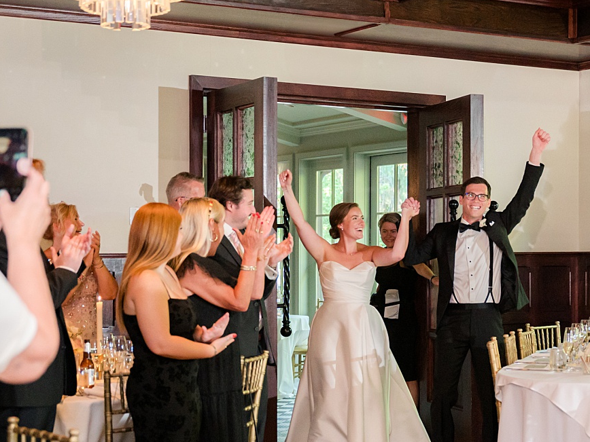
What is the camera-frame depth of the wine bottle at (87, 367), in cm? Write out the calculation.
Edge pixels: (87, 340), (84, 389)
Real span parallel to the image plane ≈ 23.9 cm
Span in the image = sqrt((87 - 84)^2 + (389 - 340)^2) = 49 px
Focal length ≈ 1010 px
Distance = focal length * real span / span in the image = 1010 * 23.9 / 49 = 492.6 cm
